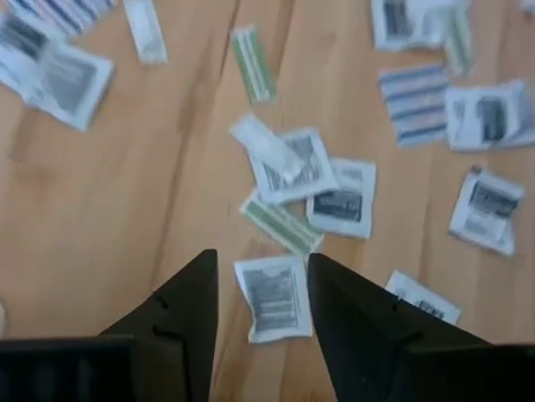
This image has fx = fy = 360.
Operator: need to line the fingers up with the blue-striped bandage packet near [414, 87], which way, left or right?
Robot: right
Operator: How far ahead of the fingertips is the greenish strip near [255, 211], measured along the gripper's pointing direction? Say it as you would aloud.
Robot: one hundred forty-four millimetres
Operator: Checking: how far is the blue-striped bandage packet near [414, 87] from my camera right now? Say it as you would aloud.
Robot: two hundred eighty-seven millimetres
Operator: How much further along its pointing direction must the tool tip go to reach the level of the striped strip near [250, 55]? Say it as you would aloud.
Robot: two hundred five millimetres
